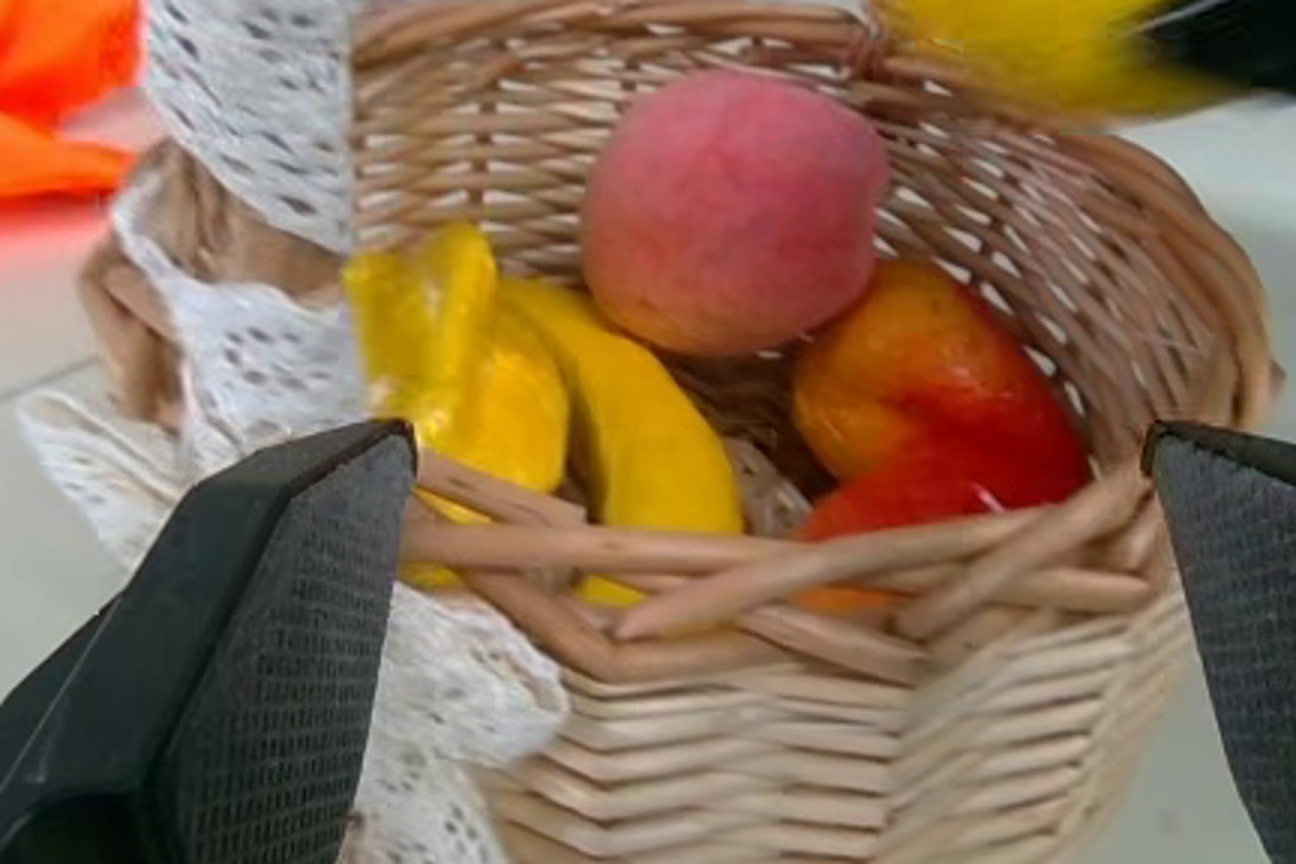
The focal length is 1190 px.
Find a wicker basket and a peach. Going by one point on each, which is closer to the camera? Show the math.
Wicker basket: pixel (790, 808), depth ≈ 14.7 cm
Peach: pixel (739, 187), depth ≈ 24.5 cm
Comparison: 14.7 < 24.5
Answer: wicker basket
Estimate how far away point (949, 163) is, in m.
0.27
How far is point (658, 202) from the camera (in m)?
0.25
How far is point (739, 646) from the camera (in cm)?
13.1
